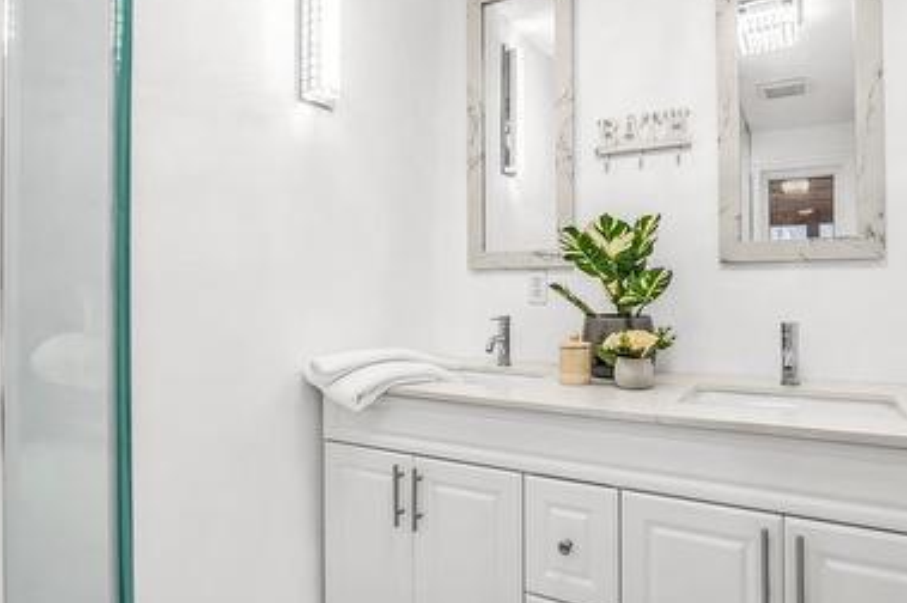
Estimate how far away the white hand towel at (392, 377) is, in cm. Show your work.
Edge pixels: (322, 392), (450, 374)
Real span ≈ 37.7 cm
Span in the image = sqrt((450 - 322)^2 + (392 - 374)^2) = 129 px
Focal length ≈ 560 px
Distance = focal length * real span / span in the image = 560 * 37.7 / 129 = 163.7 cm
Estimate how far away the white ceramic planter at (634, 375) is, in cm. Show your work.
Edge pixels: (613, 374), (655, 374)
Real span ≈ 12.2 cm
Span in the image = 655 - 613 = 42 px
Distance = focal length * real span / span in the image = 560 * 12.2 / 42 = 162.7 cm
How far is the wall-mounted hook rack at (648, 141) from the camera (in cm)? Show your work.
Edge pixels: (593, 149), (692, 134)
Real span ≈ 34.7 cm
Span in the image = sqrt((692 - 593)^2 + (149 - 134)^2) = 100 px
Distance = focal length * real span / span in the image = 560 * 34.7 / 100 = 194.3 cm
